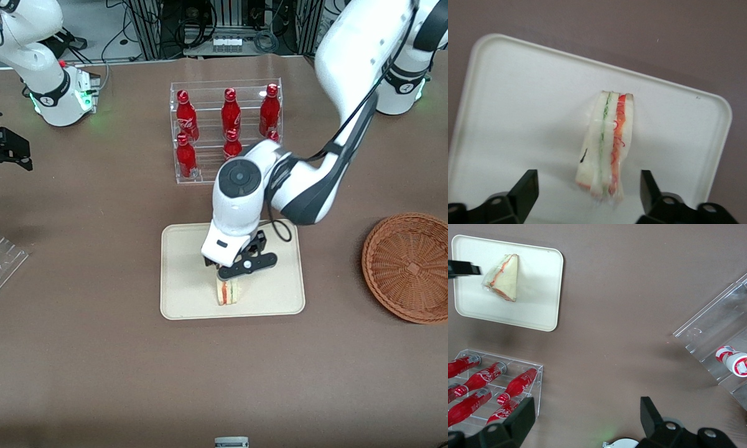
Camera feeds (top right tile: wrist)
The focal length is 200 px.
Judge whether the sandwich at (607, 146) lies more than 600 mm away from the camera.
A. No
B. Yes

A

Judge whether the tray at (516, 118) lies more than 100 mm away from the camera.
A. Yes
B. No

A

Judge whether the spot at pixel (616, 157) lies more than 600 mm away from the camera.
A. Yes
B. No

B

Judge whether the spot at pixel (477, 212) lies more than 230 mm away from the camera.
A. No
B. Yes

A

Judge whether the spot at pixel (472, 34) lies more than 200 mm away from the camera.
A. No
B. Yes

B

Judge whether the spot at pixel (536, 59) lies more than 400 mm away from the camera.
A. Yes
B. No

B

